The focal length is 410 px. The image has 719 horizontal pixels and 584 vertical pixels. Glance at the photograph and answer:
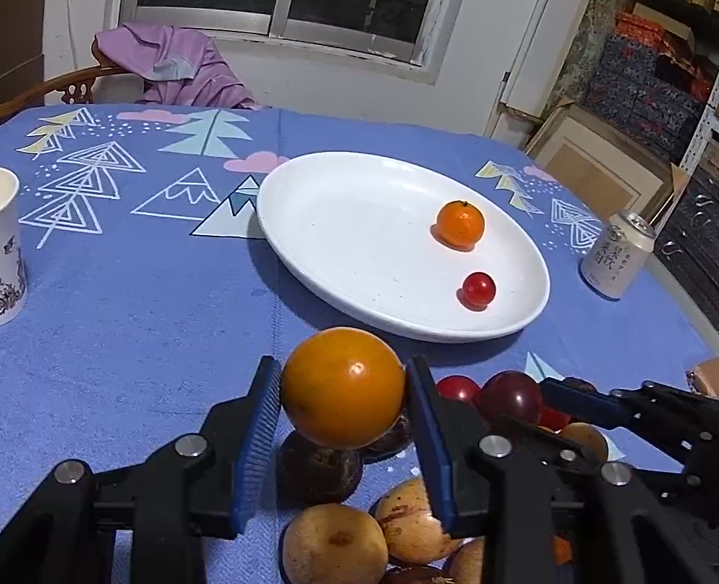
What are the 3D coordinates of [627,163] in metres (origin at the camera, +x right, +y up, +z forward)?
(0.914, 0.418, 1.130)

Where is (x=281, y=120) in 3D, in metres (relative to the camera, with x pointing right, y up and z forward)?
(-0.104, 0.232, 0.518)

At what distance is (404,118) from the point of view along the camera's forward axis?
1440mm

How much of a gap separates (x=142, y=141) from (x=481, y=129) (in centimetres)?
145.2

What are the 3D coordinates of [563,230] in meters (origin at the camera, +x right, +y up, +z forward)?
(0.284, 0.082, 0.516)

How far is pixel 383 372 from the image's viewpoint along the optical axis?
4.48 inches

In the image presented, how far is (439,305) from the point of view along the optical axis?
0.313m

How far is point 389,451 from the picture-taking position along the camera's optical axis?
0.673ft

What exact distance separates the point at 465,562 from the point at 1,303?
296mm

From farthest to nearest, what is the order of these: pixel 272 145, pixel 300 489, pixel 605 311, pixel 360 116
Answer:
pixel 360 116
pixel 272 145
pixel 605 311
pixel 300 489

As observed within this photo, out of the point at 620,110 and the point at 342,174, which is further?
the point at 620,110

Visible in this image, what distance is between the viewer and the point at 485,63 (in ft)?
4.405

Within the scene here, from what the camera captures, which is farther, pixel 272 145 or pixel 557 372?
pixel 272 145

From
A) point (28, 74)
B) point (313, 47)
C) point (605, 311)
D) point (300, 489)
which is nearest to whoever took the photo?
point (300, 489)

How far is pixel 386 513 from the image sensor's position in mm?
169

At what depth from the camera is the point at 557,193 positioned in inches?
23.67

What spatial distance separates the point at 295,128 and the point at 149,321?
1.180 ft

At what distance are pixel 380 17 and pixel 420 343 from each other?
1423mm

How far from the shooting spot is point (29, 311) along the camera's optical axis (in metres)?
0.208

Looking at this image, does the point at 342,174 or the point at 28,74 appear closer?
the point at 342,174

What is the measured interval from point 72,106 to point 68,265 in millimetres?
355

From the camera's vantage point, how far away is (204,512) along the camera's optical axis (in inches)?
2.42

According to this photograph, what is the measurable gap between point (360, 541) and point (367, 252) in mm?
238
